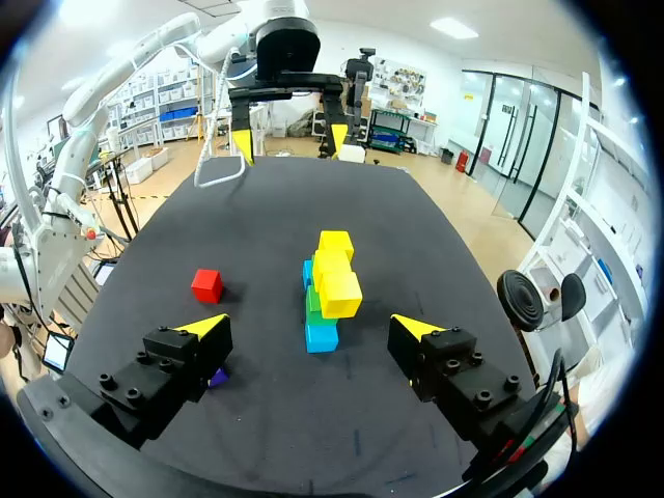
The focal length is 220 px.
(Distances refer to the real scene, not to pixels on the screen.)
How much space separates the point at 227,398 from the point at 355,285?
170mm

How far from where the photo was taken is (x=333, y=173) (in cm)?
58.4

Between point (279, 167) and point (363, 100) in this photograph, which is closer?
point (279, 167)

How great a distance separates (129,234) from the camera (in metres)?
1.206

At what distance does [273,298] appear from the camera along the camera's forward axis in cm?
26.8

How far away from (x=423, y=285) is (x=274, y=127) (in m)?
4.179

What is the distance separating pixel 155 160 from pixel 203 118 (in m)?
1.536

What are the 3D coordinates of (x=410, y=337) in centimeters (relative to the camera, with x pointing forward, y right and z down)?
(7.7, 3.8, 3.9)

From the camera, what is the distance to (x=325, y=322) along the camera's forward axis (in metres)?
0.208

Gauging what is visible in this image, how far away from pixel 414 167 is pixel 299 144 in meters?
1.937

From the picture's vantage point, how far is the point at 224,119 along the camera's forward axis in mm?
3228

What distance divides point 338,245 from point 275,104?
13.958ft

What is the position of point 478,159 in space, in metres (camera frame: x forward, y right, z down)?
(3.349, 3.277, -1.670)

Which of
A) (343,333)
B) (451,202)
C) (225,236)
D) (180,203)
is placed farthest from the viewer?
(451,202)

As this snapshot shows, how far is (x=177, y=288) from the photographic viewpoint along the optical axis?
0.254 metres

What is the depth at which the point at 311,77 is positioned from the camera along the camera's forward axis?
20.6 cm

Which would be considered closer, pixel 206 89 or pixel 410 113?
pixel 206 89

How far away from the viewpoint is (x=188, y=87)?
9.546ft

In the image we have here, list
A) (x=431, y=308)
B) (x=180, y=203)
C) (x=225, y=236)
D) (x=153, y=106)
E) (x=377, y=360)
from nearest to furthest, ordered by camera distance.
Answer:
(x=377, y=360), (x=431, y=308), (x=225, y=236), (x=180, y=203), (x=153, y=106)

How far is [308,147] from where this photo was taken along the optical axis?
3.298 meters

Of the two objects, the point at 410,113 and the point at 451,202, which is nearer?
the point at 451,202

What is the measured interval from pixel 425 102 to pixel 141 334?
5161mm

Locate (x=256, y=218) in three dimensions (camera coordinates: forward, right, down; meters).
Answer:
(0.396, -0.113, -0.042)
